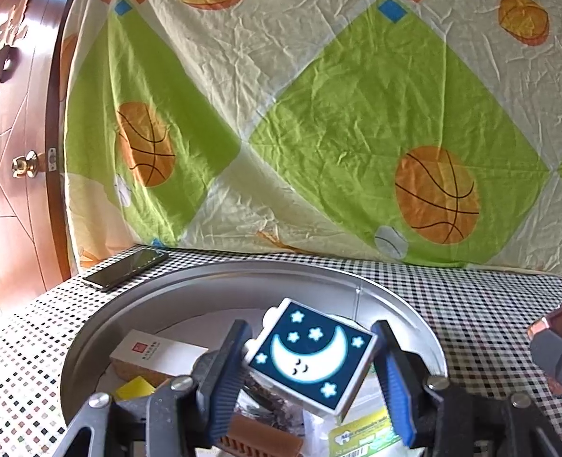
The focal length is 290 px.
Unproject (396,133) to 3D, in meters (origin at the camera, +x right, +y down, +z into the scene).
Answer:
(0.171, -0.147, 0.399)

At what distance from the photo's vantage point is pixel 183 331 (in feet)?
0.905

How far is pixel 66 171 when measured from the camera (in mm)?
493

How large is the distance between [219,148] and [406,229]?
0.341 m

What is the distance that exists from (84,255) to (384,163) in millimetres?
631

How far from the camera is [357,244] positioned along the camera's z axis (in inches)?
19.15

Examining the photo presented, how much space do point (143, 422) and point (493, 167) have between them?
0.519 m

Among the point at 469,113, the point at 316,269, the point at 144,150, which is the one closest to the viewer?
the point at 316,269

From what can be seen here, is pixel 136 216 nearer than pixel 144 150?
No

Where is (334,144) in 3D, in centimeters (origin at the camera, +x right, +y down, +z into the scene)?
(8.0, -12.8, 42.6)

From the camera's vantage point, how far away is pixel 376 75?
0.382 m

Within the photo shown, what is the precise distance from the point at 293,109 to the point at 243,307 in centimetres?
29.6

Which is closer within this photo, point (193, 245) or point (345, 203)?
point (345, 203)

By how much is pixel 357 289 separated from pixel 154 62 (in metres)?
0.519

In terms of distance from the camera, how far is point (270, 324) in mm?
101

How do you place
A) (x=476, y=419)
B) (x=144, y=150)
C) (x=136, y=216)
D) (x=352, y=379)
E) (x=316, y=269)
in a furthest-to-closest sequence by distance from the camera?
(x=136, y=216)
(x=144, y=150)
(x=316, y=269)
(x=352, y=379)
(x=476, y=419)

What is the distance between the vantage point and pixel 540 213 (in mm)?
370

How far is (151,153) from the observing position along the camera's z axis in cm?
48.4

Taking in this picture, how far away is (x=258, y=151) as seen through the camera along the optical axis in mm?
467

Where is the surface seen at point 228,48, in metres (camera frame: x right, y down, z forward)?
(-0.093, -0.298, 0.412)

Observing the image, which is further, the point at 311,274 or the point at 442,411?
the point at 311,274

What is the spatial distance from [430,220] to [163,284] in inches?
15.55

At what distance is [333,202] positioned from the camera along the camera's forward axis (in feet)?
1.519
